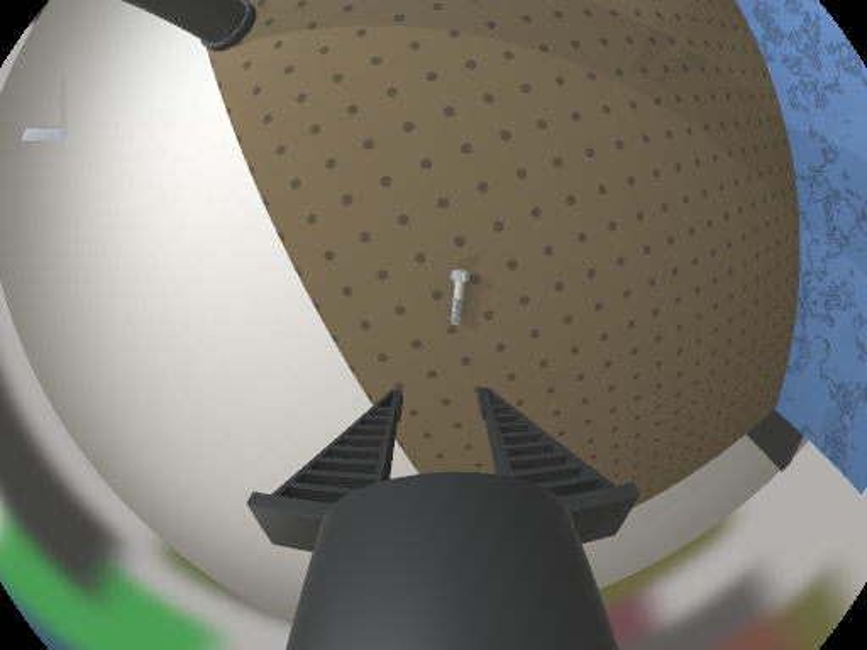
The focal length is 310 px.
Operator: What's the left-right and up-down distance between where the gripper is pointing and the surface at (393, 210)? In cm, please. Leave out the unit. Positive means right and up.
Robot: -5.0, 9.2
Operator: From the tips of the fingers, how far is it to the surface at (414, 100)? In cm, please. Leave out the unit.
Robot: 33.7
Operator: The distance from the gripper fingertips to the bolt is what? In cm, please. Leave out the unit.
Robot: 24.1
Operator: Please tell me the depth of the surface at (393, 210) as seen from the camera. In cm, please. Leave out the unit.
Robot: 35.4
